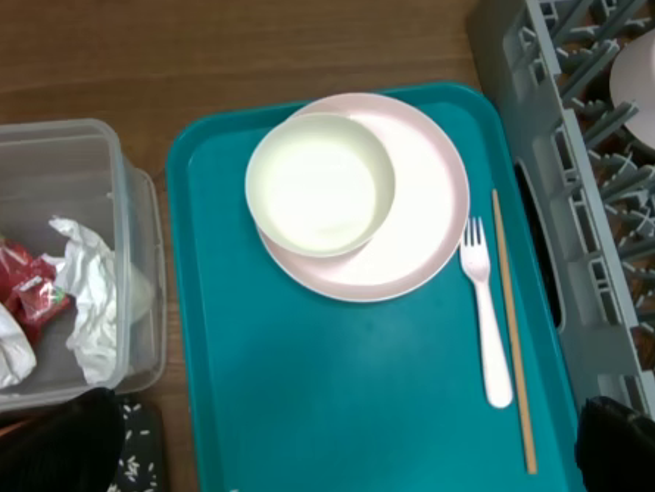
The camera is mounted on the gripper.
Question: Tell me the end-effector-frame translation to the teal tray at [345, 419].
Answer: left 0.5 cm, then down 22.6 cm, then forward 21.7 cm

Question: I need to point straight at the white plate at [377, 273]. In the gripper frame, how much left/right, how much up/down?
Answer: right 2.2 cm, then down 12.9 cm

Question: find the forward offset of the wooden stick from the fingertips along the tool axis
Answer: 32.1 cm

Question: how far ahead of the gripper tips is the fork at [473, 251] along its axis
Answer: 30.2 cm

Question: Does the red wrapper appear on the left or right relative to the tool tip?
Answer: left

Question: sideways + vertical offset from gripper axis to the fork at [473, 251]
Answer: right 10.5 cm, then down 11.5 cm

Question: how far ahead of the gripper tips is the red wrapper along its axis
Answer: 24.4 cm

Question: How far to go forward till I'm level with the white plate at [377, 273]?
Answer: 28.7 cm

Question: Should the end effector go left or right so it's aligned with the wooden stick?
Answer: right

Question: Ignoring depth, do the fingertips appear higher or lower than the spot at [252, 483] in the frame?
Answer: higher

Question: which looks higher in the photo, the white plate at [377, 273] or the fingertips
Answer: the white plate at [377, 273]

